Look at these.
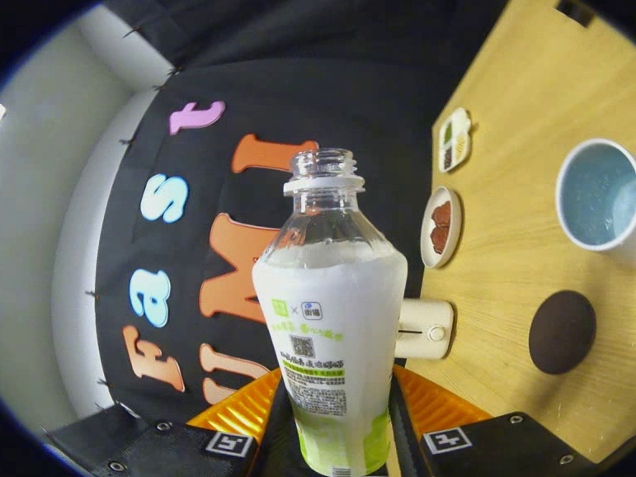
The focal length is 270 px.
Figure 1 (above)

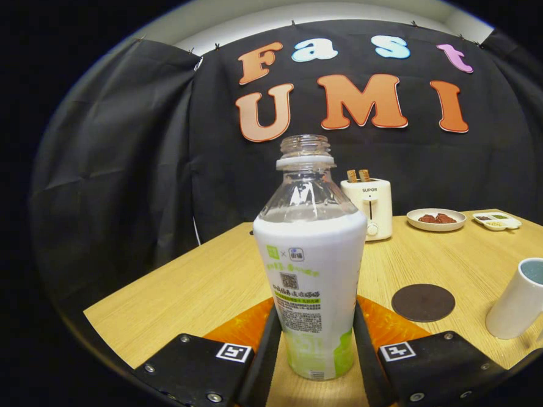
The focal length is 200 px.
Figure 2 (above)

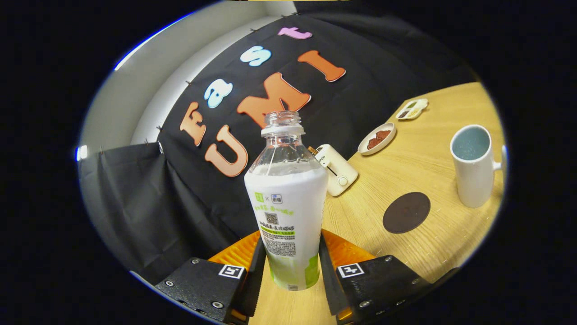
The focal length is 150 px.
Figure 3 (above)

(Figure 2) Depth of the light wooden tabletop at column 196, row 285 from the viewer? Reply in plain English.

Roughly 31 centimetres.

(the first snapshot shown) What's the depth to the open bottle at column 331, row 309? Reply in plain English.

It's 8 centimetres away.

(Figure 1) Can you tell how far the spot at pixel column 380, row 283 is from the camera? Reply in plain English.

Close to 9 centimetres.

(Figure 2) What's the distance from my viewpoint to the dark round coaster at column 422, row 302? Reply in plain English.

I'd say 15 centimetres.

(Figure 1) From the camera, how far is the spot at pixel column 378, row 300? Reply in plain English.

It's roughly 9 centimetres from the lens.

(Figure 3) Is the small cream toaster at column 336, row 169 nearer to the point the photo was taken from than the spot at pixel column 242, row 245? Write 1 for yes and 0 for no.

0

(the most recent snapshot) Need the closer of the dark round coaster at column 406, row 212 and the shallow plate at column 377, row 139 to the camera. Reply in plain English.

The dark round coaster is closest.

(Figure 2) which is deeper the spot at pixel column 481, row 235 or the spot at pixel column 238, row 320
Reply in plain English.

Looks like the spot at pixel column 481, row 235.

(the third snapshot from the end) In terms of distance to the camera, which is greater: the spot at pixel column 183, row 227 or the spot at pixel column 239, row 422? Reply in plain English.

The more distant is the spot at pixel column 183, row 227.

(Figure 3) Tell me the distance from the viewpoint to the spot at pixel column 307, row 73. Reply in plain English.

65 centimetres.

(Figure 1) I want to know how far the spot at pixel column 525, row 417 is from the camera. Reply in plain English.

About 5 centimetres from the camera.

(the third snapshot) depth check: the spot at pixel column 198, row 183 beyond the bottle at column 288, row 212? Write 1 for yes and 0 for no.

1

